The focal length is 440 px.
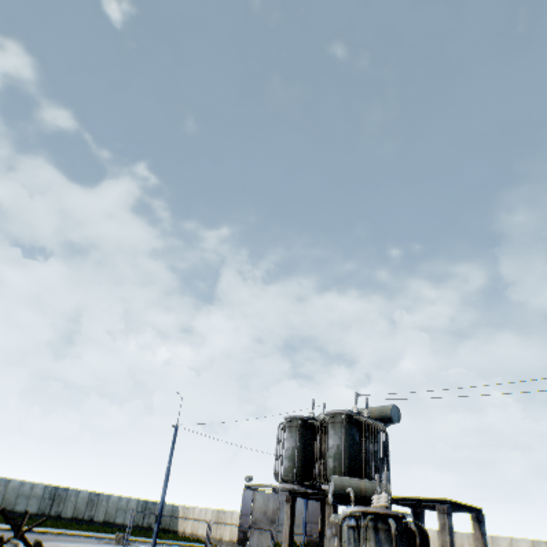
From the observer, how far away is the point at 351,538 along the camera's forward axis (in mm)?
11575

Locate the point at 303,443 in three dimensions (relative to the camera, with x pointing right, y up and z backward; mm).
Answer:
(1184, -7528, -18438)

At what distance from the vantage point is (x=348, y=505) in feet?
43.1

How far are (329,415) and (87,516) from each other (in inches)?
1638

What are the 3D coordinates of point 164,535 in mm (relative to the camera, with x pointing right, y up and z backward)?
(-11464, -27952, -43850)

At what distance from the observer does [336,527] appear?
11086 millimetres

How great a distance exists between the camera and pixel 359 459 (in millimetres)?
16872

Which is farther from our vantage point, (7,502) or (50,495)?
(50,495)

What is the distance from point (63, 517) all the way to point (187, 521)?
14.2m

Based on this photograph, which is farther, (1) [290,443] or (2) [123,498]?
(2) [123,498]

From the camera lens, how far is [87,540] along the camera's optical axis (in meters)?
30.3

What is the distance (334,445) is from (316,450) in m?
1.44

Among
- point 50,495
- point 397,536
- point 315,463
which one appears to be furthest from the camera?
point 50,495

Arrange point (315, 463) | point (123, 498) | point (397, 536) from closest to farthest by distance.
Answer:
point (397, 536) < point (315, 463) < point (123, 498)

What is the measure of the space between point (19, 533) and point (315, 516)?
28238 millimetres

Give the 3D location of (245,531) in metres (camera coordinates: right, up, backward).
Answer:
(-3.03, -27.20, -43.83)

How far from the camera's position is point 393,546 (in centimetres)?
991

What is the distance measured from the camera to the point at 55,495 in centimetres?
4418

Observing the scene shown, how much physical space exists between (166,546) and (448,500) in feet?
104

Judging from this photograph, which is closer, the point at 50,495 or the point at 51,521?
the point at 51,521

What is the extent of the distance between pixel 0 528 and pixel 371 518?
3040 cm

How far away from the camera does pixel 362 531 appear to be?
1069 centimetres

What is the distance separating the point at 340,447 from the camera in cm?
1675
